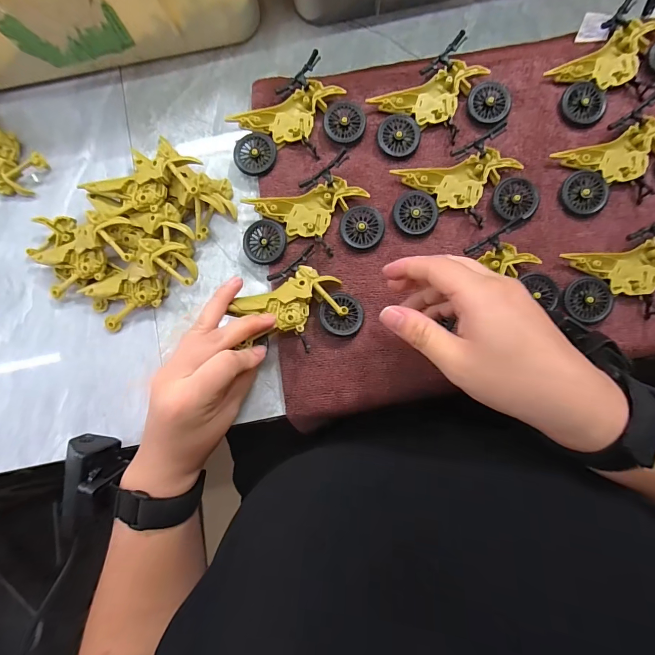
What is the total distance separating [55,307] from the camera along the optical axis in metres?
0.333

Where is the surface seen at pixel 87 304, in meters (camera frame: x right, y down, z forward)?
(-0.219, -0.021, 0.335)

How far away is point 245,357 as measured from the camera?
25.7 centimetres

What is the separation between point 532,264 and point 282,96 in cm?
26.5

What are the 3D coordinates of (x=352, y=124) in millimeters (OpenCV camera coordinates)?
(22, -181, 328)

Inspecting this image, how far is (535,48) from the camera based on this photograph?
0.338 metres

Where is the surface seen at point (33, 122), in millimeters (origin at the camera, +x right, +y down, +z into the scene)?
(-287, -201, 359)

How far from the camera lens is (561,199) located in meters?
0.315

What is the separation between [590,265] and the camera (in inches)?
11.89

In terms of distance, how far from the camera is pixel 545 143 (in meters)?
0.325

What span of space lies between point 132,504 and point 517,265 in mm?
349

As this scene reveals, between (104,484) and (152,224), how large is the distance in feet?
0.680

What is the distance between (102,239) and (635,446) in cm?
38.5

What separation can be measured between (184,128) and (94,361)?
231mm

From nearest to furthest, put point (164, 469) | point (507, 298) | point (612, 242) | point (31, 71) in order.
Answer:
point (507, 298) → point (164, 469) → point (612, 242) → point (31, 71)

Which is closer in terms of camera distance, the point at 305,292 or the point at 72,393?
the point at 305,292

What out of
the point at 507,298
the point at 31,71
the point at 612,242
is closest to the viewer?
the point at 507,298

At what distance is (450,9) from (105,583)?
580mm

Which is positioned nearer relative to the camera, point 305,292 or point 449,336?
point 449,336

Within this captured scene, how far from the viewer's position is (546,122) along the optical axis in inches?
12.86

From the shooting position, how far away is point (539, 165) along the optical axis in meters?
0.321

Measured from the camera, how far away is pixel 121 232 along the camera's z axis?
316 millimetres

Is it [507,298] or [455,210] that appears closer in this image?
[507,298]
